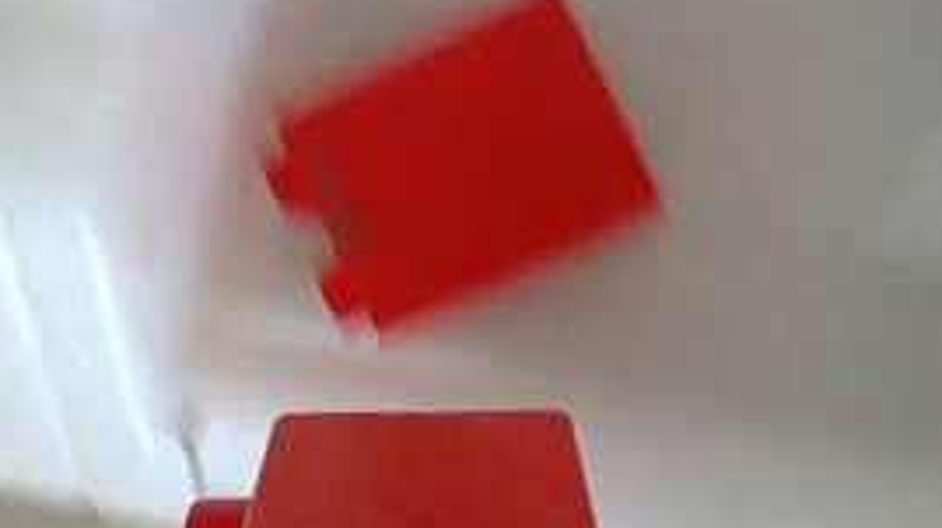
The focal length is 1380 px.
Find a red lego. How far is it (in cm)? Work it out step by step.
Location: (474, 159)
Opposite edges: (326, 229), (608, 88)
Size in pixels = √((608 - 326)² + (229 - 88)²) = 315 px
True size ≈ 3.8 cm
Depth = focal length × true size / size in pixels = 1380 × 3.8 / 315 = 16.6 cm
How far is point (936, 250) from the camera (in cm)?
19.0
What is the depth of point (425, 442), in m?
0.089
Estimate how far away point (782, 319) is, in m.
0.193
